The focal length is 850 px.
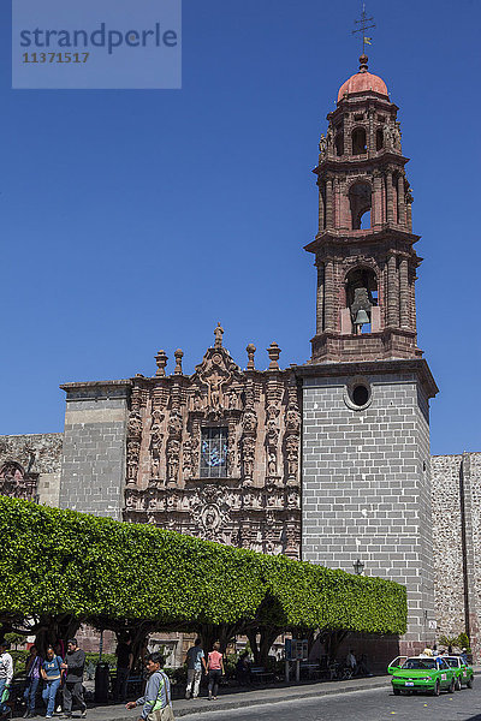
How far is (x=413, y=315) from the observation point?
35.5 metres

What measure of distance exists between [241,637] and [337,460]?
310 inches

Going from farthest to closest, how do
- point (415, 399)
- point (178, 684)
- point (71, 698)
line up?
1. point (415, 399)
2. point (178, 684)
3. point (71, 698)

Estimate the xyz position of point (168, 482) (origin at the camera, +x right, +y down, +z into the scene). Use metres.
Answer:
(-2.95, 5.03, 34.97)

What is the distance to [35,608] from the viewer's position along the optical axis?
17.4m

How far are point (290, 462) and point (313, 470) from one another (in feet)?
3.19

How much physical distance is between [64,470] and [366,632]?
14486 millimetres

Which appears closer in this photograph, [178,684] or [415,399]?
[178,684]

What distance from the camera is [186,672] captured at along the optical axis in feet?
80.6

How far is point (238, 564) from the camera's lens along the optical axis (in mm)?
24109

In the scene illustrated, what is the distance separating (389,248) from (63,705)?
2361 cm

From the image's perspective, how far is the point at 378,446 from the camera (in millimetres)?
33281

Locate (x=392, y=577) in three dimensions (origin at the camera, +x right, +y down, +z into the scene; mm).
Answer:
(5695, 8126, 31750)

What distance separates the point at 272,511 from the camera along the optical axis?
110 ft

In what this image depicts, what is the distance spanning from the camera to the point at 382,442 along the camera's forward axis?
33250 mm

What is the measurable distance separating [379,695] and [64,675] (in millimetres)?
10117

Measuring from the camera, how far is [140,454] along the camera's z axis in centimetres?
3591

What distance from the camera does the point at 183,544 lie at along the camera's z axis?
73.4ft

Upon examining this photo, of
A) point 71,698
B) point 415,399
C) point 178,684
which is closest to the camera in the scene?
point 71,698

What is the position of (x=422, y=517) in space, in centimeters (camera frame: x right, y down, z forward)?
(701, 604, 3266)

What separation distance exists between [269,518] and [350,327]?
8536 millimetres

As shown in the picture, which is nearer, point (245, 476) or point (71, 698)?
point (71, 698)
